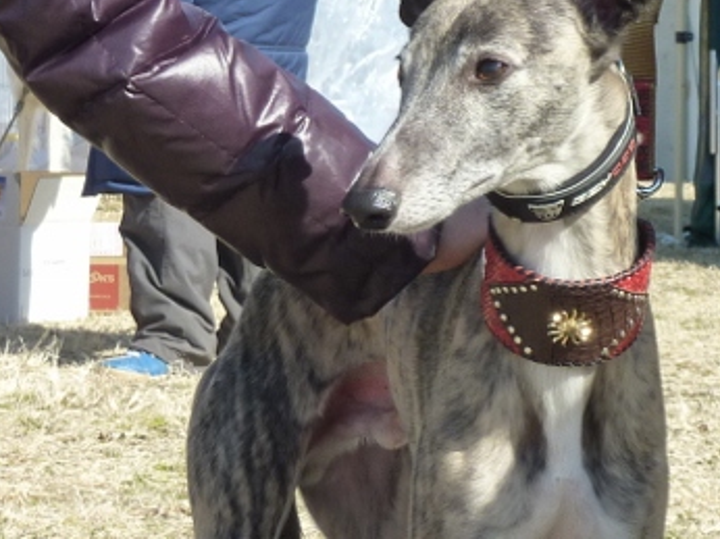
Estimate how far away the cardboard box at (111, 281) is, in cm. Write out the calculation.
Opposite edges: (108, 256), (108, 312)
Physical size ≈ 22.9 cm
Size in the image = 312 - 256 = 56 px
Focal length ≈ 1640 px
Depth = focal length * physical size / size in the image = 1640 * 22.9 / 56 = 670.6 cm
